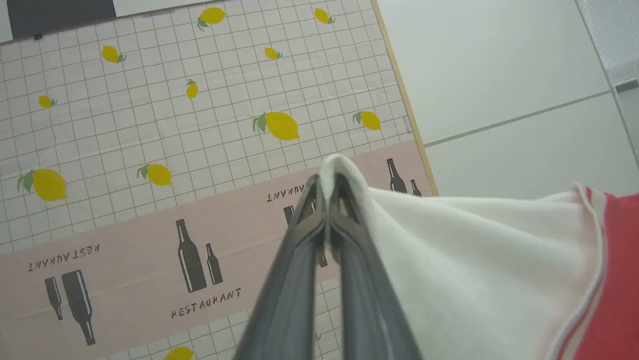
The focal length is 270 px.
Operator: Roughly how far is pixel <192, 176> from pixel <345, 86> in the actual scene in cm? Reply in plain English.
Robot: From pixel <192, 176> to pixel <345, 86> it is 43.0 cm.
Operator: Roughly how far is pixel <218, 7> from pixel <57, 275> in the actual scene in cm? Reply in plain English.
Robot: From pixel <218, 7> to pixel <57, 275> it is 70.0 cm.
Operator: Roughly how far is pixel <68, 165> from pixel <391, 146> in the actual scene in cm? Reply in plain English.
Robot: From pixel <68, 165> to pixel <391, 146> it is 74.1 cm.
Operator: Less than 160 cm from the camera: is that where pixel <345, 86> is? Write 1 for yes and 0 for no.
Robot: 1
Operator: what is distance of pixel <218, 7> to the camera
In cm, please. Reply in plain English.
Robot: The camera's distance to pixel <218, 7> comes out to 64.5 cm.
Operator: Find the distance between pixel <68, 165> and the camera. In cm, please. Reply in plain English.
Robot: Relative to the camera, pixel <68, 165> sits at a depth of 56.6 cm.
